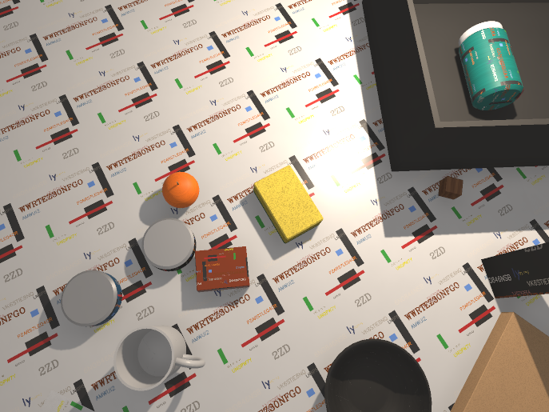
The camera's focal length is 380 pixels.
depth reading for the mug at x=152, y=357 (inches): 23.2
depth reading for the box at x=221, y=269 (inches): 24.0
depth at the bowl at x=377, y=393 (inches): 23.7
